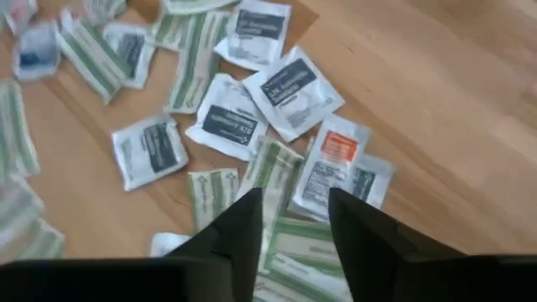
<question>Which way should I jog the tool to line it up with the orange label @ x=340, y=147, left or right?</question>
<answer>right</answer>
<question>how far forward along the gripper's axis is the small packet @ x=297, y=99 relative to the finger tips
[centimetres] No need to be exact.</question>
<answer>9</answer>
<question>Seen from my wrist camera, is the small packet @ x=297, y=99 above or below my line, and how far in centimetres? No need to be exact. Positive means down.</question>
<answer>-2</answer>
